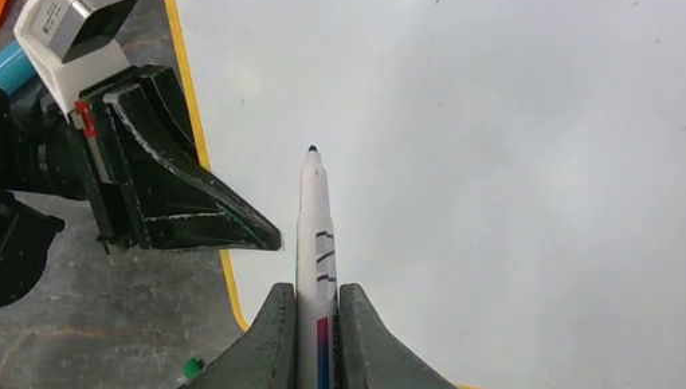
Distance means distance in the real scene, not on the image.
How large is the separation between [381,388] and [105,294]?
43.1cm

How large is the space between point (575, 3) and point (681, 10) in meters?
0.036

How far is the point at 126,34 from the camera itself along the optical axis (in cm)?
54.6

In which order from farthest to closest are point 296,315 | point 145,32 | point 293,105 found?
point 145,32
point 293,105
point 296,315

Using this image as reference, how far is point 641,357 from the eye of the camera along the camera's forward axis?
0.968 ft

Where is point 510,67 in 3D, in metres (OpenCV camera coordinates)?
(0.070, -0.053, 0.248)

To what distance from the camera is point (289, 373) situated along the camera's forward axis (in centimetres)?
9.1

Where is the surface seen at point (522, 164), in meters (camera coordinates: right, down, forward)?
(0.081, -0.013, 0.266)

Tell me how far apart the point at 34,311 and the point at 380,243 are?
1.078 ft

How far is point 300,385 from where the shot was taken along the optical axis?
0.108 metres

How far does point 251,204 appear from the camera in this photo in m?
0.335

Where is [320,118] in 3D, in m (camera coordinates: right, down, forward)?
(-0.012, -0.037, 0.292)

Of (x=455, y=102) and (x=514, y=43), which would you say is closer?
(x=514, y=43)

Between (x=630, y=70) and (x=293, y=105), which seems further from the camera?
(x=293, y=105)

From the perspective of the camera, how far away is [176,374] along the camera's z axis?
421 millimetres

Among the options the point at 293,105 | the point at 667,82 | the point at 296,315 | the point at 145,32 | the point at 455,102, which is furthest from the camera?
the point at 145,32

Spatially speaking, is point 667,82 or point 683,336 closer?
point 667,82

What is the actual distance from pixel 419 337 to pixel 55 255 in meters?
0.327

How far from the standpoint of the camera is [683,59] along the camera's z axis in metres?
0.224

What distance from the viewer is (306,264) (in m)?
0.140

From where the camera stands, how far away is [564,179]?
0.263 metres

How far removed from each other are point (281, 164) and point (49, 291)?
0.286 meters

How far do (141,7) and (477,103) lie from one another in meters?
0.406
